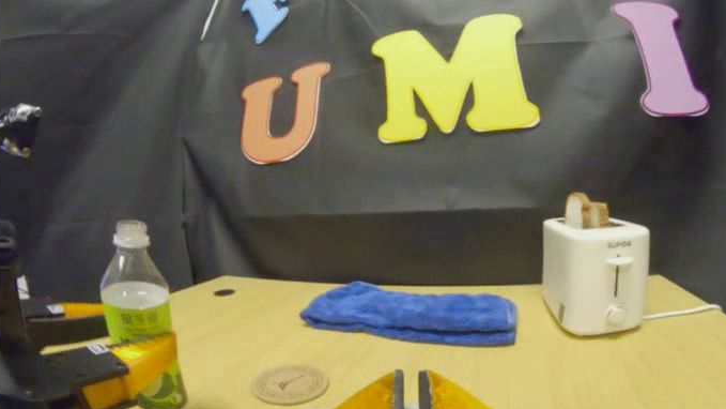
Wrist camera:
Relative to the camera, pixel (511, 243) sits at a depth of 64.3 cm.
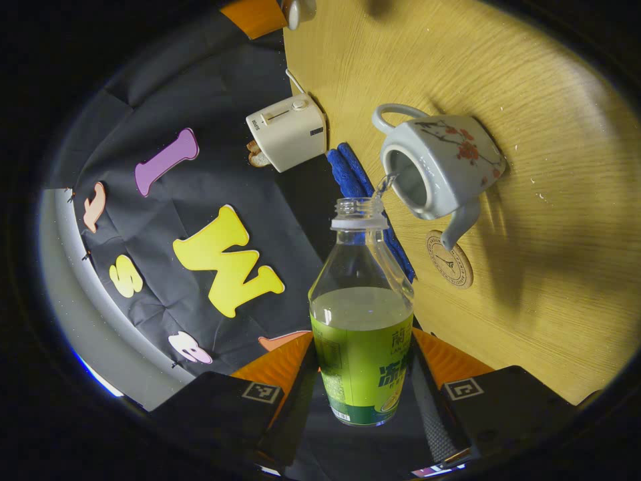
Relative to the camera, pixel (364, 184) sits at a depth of 37.1 cm.
